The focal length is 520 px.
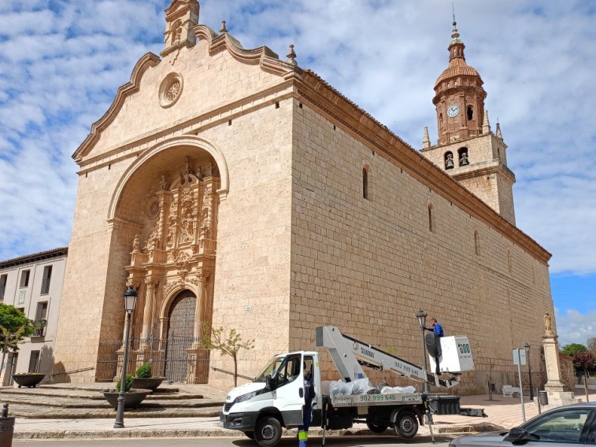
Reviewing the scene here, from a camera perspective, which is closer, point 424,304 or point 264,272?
point 264,272

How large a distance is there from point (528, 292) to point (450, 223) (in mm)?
11580

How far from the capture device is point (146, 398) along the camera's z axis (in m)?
12.8

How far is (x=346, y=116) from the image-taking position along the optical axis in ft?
54.3

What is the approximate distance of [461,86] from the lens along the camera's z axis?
109 feet

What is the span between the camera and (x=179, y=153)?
18203 millimetres

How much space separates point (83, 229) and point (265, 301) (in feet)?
32.4

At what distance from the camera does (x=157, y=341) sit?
16693 mm

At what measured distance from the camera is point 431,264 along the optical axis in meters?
19.8

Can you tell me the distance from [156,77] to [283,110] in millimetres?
6999

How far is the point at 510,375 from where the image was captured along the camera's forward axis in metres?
24.9

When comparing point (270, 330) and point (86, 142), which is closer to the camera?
point (270, 330)

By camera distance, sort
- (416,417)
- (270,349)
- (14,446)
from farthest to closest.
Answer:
(270,349)
(416,417)
(14,446)

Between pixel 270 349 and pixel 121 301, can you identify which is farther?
pixel 121 301

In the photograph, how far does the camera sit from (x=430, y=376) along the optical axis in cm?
1238

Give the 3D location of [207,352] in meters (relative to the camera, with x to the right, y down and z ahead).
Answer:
(-2.65, 3.80, 15.20)

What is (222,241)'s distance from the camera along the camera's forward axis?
49.0ft

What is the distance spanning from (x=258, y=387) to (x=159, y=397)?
5.08 meters

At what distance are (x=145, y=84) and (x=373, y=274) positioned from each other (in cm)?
1113

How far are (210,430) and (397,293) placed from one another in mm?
9127

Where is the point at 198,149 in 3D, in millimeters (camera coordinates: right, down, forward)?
(-3356, -2499, 17426)

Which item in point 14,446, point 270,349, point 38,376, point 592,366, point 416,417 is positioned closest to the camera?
point 14,446

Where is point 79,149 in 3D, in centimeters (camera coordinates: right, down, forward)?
(-868, -292, 2066)
